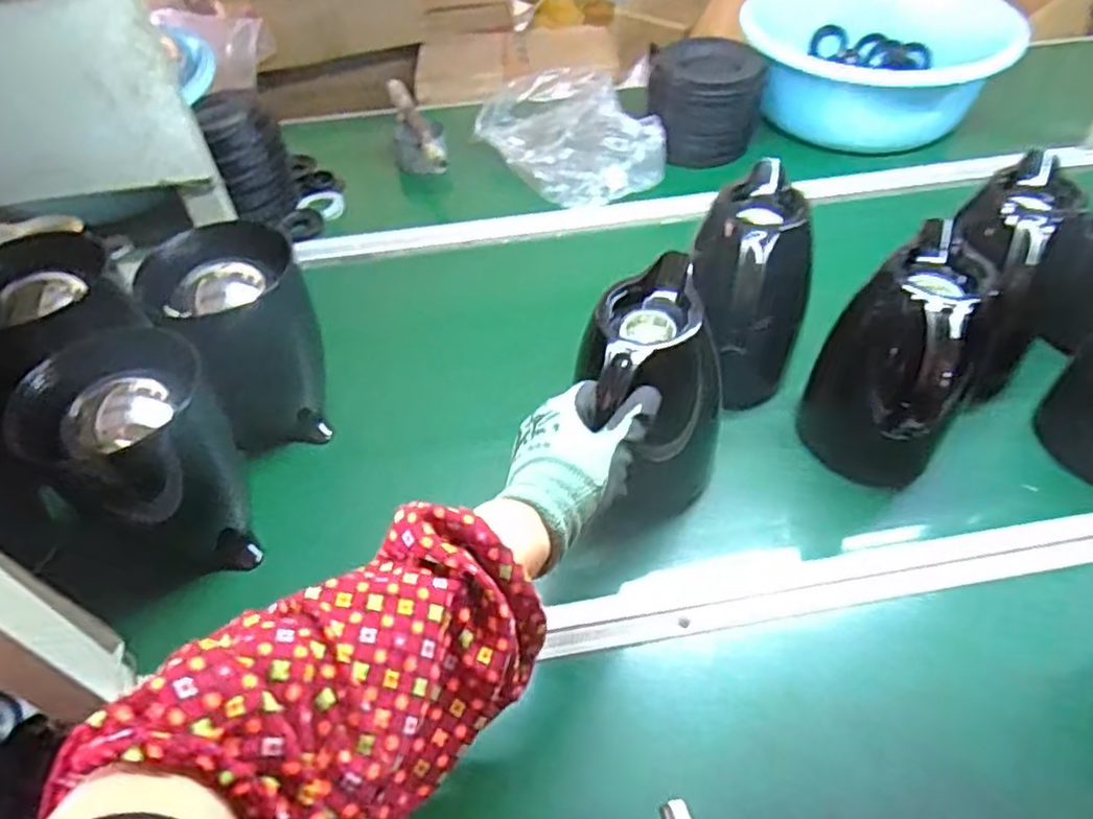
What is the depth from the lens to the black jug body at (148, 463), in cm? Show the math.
Edge pixels: (6, 447), (237, 447)
Real size across the line of sight ≈ 18.9 cm
Size in pixels = 237 - 6 = 231 px
Focal length ≈ 710 px
Depth = focal length · real size / size in pixels = 710 · 18.9 / 231 = 58.1 cm
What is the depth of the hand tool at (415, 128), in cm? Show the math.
Edge pixels: (399, 79), (411, 174)
Real size across the line of sight ≈ 13.7 cm
Size in pixels = √((411 - 399)² + (174 - 79)²) = 96 px
Depth = focal length · real size / size in pixels = 710 · 13.7 / 96 = 101.3 cm
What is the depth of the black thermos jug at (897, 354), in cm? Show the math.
Edge pixels: (972, 248), (835, 473)
Real size across the line of sight ≈ 22.7 cm
Size in pixels = √((972 - 835)² + (473 - 248)²) = 263 px
Depth = focal length · real size / size in pixels = 710 · 22.7 / 263 = 61.3 cm
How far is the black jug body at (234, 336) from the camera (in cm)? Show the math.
Edge pixels: (198, 226), (282, 446)
Real size across the line of sight ≈ 22.1 cm
Size in pixels = √((282 - 198)² + (446 - 226)²) = 235 px
Depth = focal length · real size / size in pixels = 710 · 22.1 / 235 = 66.8 cm
